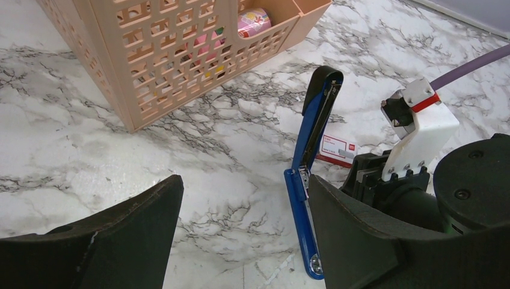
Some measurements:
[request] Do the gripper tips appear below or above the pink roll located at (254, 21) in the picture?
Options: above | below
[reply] below
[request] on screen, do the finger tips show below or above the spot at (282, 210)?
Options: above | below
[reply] above
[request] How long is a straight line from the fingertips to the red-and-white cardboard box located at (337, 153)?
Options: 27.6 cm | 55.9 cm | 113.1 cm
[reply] 27.6 cm
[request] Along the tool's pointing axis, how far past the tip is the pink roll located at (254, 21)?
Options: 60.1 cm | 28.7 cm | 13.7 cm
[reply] 28.7 cm
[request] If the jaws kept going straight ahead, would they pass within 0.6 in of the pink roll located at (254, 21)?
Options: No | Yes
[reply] No
